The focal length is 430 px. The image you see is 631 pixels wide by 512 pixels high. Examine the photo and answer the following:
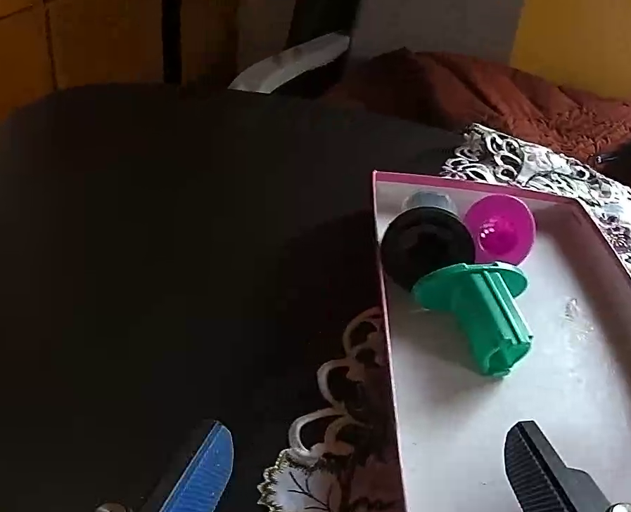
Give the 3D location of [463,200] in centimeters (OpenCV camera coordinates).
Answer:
(12.1, -4.8, 34.0)

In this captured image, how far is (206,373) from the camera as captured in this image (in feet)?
0.741

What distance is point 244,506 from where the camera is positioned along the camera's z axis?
6.63 inches

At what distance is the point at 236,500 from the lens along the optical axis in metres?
0.171

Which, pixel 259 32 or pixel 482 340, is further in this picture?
pixel 259 32

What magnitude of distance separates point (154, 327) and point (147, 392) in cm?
4.7

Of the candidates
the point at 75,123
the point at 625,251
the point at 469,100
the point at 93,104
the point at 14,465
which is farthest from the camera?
the point at 469,100

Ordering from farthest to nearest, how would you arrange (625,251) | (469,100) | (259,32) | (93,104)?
(259,32) > (469,100) > (93,104) > (625,251)

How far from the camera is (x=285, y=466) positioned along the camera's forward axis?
0.607ft

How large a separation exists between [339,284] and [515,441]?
0.195 meters

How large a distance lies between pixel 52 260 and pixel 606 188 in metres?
0.569

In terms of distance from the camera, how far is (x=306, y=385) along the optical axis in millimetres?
222

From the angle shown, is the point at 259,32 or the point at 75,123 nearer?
the point at 75,123

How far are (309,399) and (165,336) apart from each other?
0.096m

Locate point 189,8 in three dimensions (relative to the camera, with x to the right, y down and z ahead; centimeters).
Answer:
(-38.0, -72.2, 107.4)

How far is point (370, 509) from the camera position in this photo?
0.551 feet

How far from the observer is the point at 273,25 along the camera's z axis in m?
1.310

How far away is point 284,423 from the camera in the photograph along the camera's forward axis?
204 mm

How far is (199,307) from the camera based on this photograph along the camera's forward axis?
26.4 centimetres

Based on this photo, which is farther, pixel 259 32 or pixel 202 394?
pixel 259 32

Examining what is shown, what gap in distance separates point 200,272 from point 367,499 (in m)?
0.183

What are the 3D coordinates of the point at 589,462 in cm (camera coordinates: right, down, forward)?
(14.5, 10.8, 17.8)

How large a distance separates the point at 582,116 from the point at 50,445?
0.886 meters
